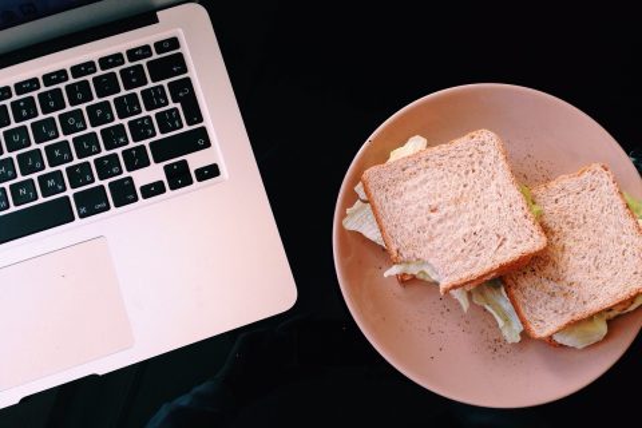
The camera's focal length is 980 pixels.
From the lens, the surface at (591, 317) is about 65 centimetres away.
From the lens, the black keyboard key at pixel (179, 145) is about 66 centimetres away.
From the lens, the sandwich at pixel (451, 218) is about 66 centimetres away.
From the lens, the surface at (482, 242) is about 65 centimetres away.
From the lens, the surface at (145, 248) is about 66 centimetres away.
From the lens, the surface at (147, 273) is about 66 centimetres away.
